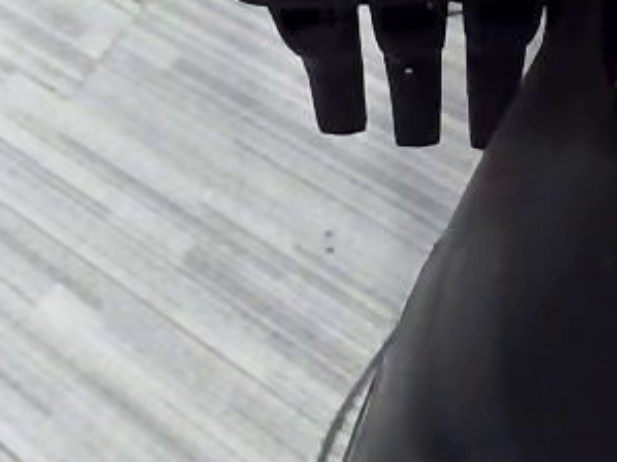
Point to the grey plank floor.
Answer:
(21,254)

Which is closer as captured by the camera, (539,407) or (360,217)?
(539,407)

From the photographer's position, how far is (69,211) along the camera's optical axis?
0.79m

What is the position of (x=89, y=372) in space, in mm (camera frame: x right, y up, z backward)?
(-209, -138, -723)

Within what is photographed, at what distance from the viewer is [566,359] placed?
61mm

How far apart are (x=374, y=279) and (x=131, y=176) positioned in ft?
1.01

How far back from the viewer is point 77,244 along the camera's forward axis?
2.523ft

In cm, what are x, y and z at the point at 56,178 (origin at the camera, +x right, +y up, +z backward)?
(-27.6, 6.4, -80.1)

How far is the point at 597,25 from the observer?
4.7 cm

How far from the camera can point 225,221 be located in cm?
72.3

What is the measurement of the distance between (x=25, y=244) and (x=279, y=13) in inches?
28.74

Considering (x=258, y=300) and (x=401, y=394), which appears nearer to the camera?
(x=401, y=394)

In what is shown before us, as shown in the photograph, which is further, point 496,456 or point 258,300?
point 258,300

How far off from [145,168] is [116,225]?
70 millimetres

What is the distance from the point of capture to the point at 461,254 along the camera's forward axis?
70 mm

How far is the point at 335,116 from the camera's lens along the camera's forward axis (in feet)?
0.56

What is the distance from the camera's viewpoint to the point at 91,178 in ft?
2.58

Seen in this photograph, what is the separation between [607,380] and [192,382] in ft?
2.15
